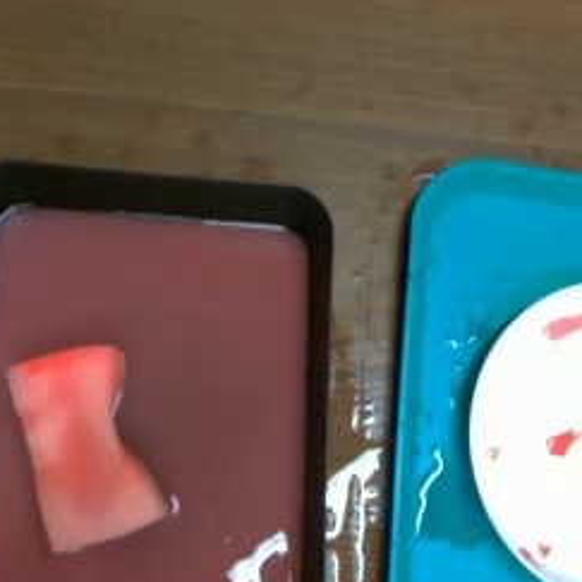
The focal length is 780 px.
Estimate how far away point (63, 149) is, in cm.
43.3
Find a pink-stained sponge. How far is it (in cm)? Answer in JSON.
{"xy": [85, 446], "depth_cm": 37.4}
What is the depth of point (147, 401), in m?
0.411
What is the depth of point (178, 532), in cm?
40.2
